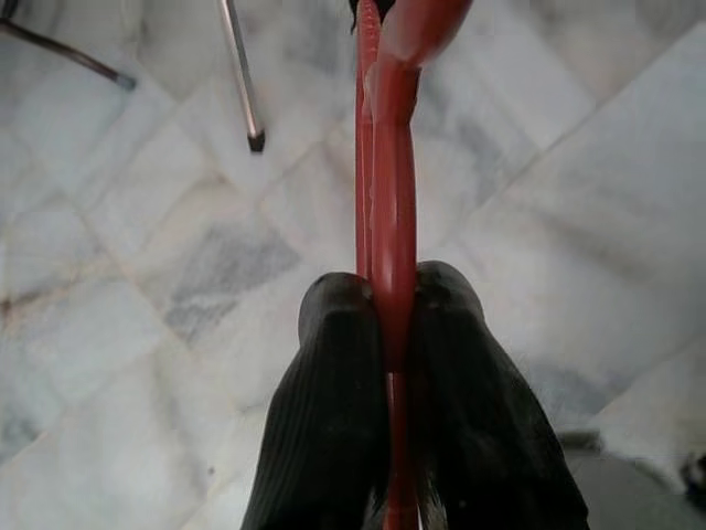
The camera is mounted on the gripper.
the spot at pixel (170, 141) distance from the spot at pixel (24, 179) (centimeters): 32.8
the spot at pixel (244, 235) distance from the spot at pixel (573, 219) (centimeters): 52.6
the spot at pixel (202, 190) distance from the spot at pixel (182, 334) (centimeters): 25.8
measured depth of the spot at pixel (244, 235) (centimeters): 76.8
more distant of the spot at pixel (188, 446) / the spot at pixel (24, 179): spot at pixel (24, 179)
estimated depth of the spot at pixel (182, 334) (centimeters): 75.6
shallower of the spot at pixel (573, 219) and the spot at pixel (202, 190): spot at pixel (573, 219)
